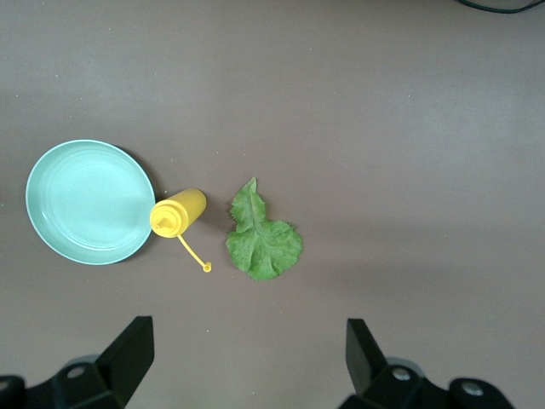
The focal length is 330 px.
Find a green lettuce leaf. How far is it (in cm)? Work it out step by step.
Pixel: (266, 247)
Endpoints: (232, 206), (283, 270)
Size in pixels = sqrt((283 - 232)**2 + (270 - 206)**2) = 82 px
Physical size ~ 14.0 cm
Distance from the camera = focal length * physical size / size in pixels = 330 * 14.0 / 82 = 56.3 cm
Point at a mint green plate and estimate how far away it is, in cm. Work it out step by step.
Pixel: (89, 195)
Endpoints: (80, 262), (98, 141)
Size in pixels = sqrt((98 - 80)**2 + (262 - 141)**2) = 122 px
Physical size ~ 19.6 cm
Distance from the camera = focal length * physical size / size in pixels = 330 * 19.6 / 122 = 53.0 cm
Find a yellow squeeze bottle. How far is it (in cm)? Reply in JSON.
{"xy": [173, 215], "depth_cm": 39.1}
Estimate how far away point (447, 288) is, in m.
0.58
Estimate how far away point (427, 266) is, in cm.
57.0
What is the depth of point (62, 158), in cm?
50.8
